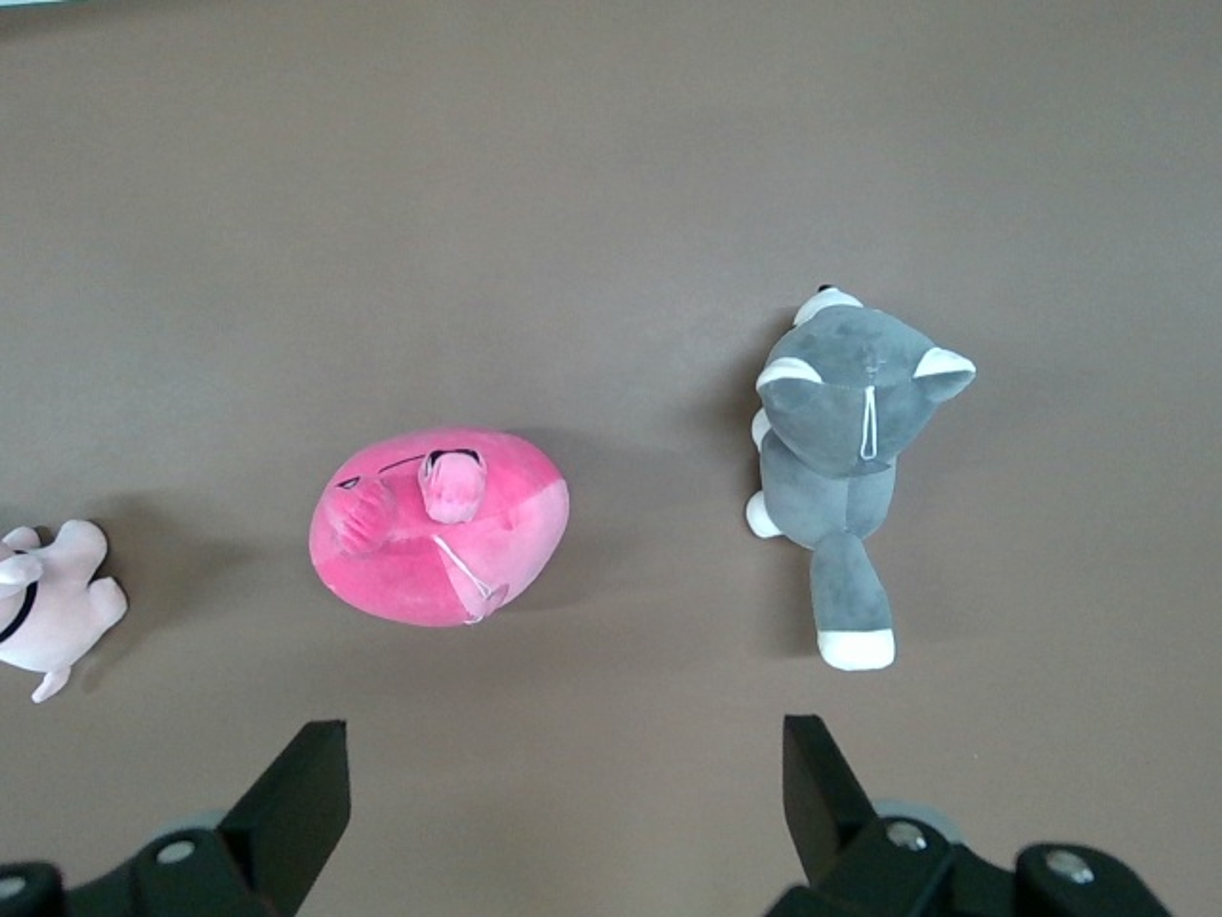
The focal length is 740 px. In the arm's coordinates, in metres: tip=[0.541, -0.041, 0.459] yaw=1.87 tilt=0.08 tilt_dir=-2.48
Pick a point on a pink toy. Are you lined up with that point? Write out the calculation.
Pink toy: at (440, 524)
Going straight down, the gripper lands at: (614, 511)
Gap right in the image ≈ -0.109 m
Gap up in the image ≈ 0.010 m
Image right, in the arm's axes = (cos(yaw), sin(yaw)) = (cos(1.87), sin(1.87)) = (-0.295, 0.956)
Image up, in the arm's axes = (-sin(yaw), cos(yaw)) = (-0.956, -0.295)
Move = gap right × image right + gap up × image up = -0.109 × (-0.295, 0.956) + 0.010 × (-0.956, -0.295) = (0.023, -0.107) m
Goal = tip + move = (0.541, -0.041) + (0.023, -0.107) = (0.564, -0.148) m
Length of the move = √(0.023² + (-0.107)²) = 0.109 m
Lined up (within 0.02 m)? 0.109 ≥ 0.02, so no
